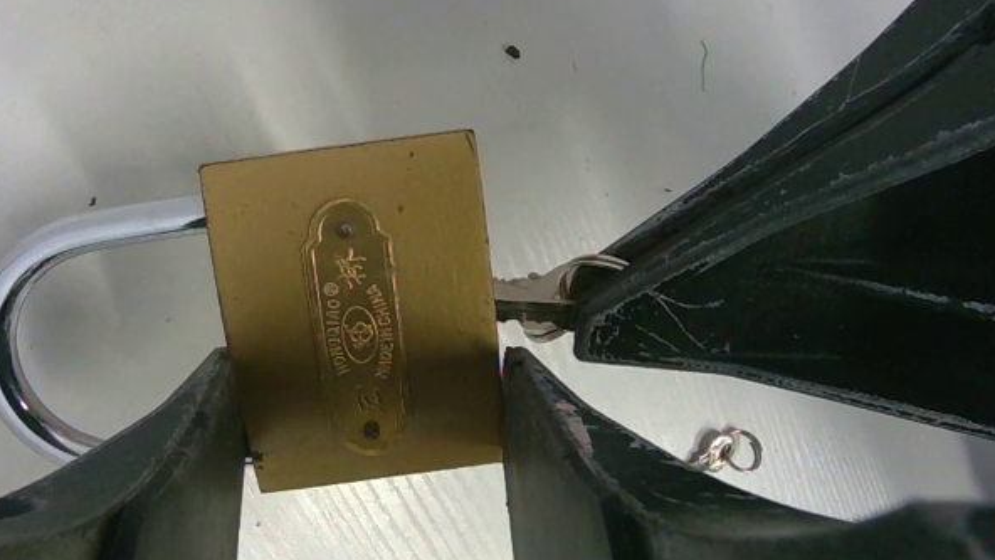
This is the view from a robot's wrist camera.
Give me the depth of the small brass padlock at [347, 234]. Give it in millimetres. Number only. 129
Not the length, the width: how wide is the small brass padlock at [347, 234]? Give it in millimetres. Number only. 49
